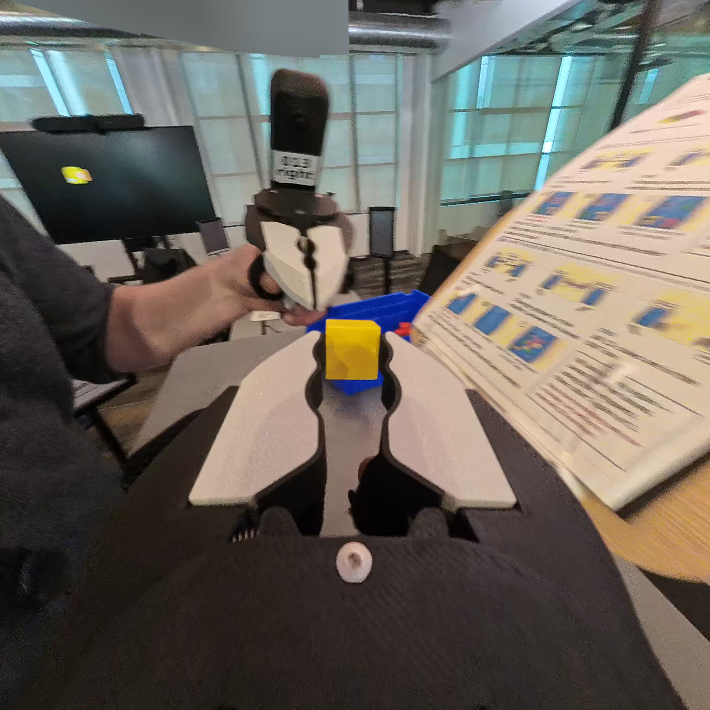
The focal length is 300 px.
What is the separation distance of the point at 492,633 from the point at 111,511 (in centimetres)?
36.1

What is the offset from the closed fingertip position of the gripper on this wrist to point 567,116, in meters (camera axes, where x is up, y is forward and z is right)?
(3.823, 4.637, 3.416)

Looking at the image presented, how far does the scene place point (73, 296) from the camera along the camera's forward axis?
0.325 m

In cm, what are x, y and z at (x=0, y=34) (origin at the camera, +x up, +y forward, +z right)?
(307.2, 285.5, -339.4)

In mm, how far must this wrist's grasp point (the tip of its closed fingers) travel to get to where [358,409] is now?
397

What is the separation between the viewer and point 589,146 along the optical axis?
15.406ft

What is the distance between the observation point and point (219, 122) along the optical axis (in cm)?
412.0

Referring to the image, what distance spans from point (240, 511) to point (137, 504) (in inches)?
0.84

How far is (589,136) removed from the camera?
4713mm

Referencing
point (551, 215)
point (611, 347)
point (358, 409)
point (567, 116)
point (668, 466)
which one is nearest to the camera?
point (668, 466)

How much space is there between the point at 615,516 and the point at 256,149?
17.904 feet

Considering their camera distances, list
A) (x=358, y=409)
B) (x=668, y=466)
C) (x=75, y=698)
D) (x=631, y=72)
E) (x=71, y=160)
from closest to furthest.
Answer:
(x=75, y=698)
(x=668, y=466)
(x=358, y=409)
(x=631, y=72)
(x=71, y=160)

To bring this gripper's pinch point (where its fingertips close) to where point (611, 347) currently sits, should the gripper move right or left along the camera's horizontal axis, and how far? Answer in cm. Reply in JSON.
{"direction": "right", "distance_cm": 19.3}

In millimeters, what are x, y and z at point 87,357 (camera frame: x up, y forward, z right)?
(-3, 359, -323)

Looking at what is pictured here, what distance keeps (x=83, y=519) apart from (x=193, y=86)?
5.464 metres

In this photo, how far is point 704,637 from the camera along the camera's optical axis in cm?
25.3

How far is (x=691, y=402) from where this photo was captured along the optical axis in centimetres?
17.9

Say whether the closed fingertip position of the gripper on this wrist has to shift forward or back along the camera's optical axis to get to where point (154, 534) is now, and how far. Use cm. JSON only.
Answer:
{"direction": "back", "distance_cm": 8.8}

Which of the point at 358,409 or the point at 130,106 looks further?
the point at 130,106

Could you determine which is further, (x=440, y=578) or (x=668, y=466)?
(x=668, y=466)

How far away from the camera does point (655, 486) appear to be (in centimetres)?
17.2

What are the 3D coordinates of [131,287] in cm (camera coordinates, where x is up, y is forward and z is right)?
(8.7, 38.2, -28.6)

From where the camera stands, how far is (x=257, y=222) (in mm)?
234

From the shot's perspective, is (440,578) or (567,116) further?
(567,116)

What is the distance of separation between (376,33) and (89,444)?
511.1cm

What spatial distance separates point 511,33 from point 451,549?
14.989 ft

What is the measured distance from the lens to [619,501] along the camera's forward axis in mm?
178
